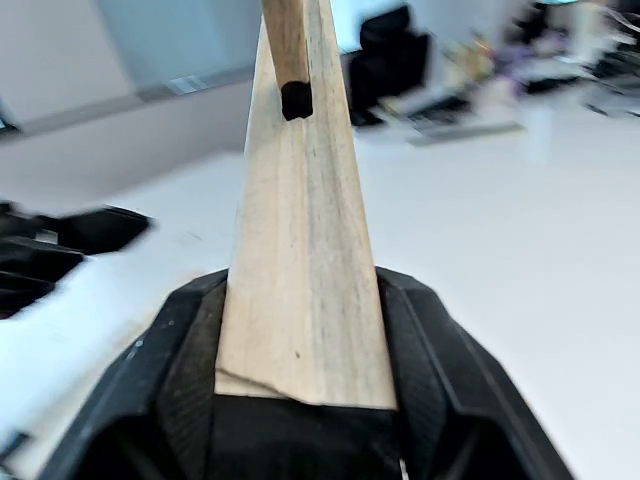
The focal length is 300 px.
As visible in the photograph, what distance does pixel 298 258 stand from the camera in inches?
3.37

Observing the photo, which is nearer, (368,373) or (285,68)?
(368,373)

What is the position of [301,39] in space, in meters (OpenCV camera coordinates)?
(-0.005, -0.073, 0.102)

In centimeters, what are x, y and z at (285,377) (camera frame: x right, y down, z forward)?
(-0.7, 2.8, 7.0)

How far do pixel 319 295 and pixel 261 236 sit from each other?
0.03 metres

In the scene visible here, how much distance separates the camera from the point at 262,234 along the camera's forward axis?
0.09 metres

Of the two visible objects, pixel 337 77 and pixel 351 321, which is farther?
pixel 337 77

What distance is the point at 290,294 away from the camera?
0.263 ft

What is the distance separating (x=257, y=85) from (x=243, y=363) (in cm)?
11.5

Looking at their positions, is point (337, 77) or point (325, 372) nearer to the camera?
point (325, 372)

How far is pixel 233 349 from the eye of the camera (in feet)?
0.25

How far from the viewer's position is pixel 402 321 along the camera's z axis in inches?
2.63

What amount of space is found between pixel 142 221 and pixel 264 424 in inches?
7.50

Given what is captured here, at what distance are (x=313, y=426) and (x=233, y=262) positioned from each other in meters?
0.05

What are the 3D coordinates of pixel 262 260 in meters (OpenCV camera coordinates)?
(-0.016, 0.001, 0.088)

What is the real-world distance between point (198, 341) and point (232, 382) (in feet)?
0.05

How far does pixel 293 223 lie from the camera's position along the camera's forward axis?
0.09 metres

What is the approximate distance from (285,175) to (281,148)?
0.01 m

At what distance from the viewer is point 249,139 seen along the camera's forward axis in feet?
0.38

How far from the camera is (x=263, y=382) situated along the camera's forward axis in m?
0.07

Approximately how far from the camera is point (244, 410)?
7.0 centimetres
